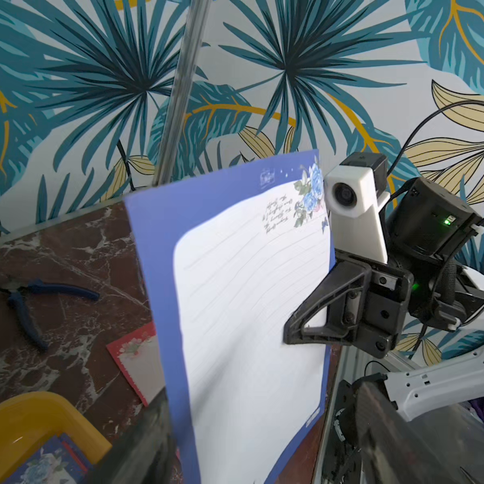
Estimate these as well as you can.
**Question:** Do you know how far the fingertips are from the stationery paper at (x=233, y=239) (centimetres)? Format: JSON
**Answer:** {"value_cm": 6.0}

